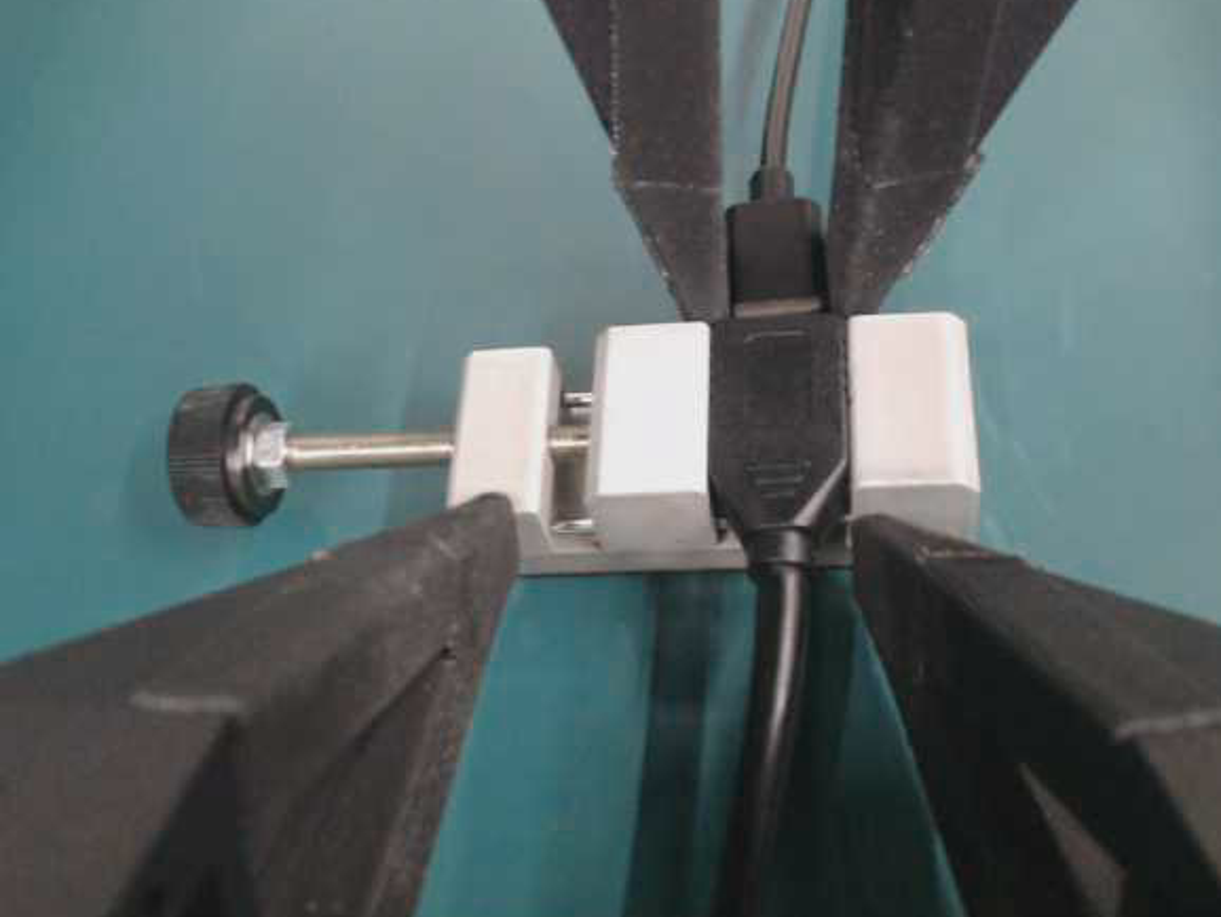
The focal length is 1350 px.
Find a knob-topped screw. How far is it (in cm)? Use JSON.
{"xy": [222, 455], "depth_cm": 16.8}
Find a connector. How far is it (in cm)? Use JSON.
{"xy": [778, 404], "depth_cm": 16.4}
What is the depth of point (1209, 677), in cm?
10.1
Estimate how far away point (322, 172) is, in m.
0.223
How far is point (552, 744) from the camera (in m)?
0.169
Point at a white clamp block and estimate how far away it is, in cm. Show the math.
Location: (911, 417)
Endpoints: (852, 427), (975, 424)
Size in the image = sqrt((975 - 852)**2 + (427 - 424)**2) = 123 px
Actual size ~ 1.5 cm
Distance = focal length * actual size / size in the image = 1350 * 1.5 / 123 = 16.5 cm
